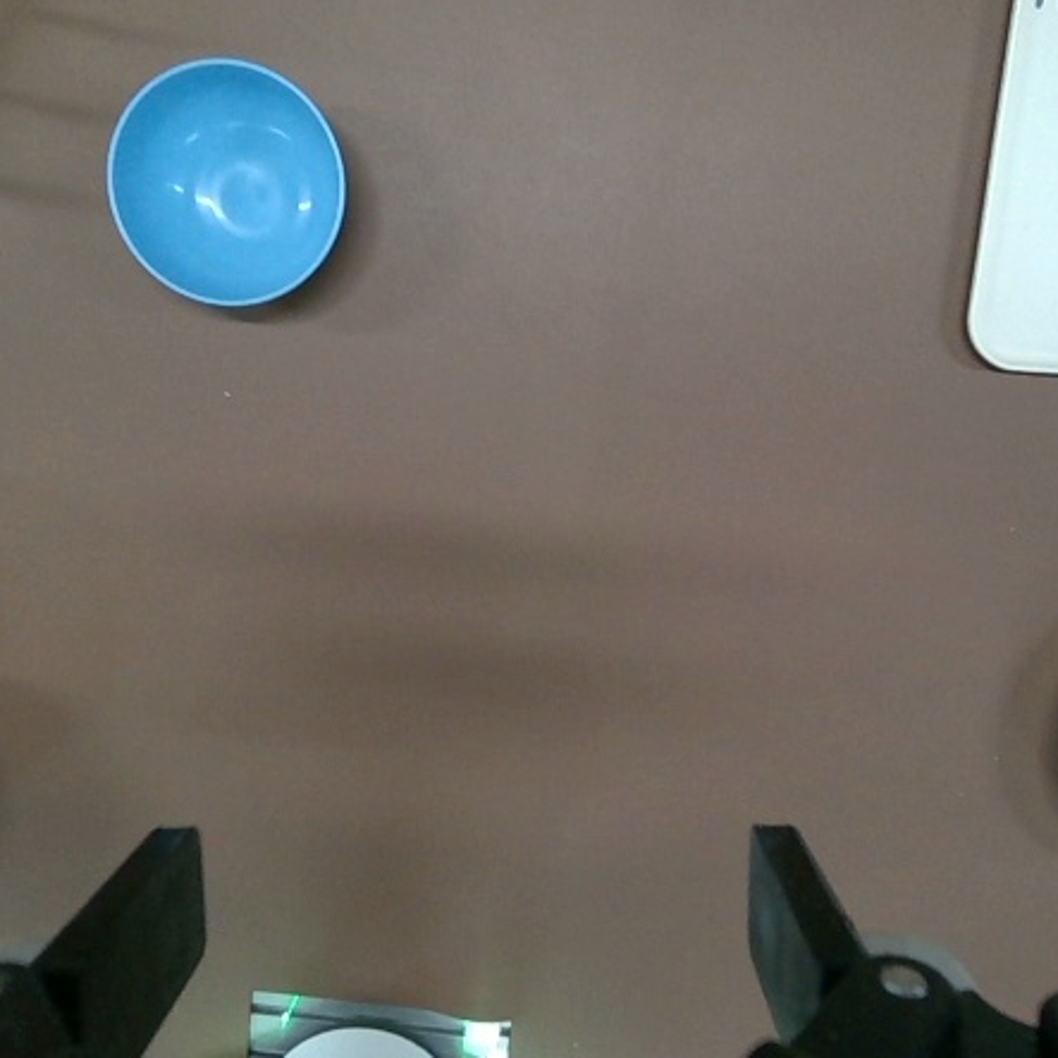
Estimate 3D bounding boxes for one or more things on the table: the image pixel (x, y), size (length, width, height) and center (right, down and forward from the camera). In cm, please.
- blue bowl: [228, 182], [13.1, 12.8, 4.9], [-17.4, -20.1, 54.2] cm

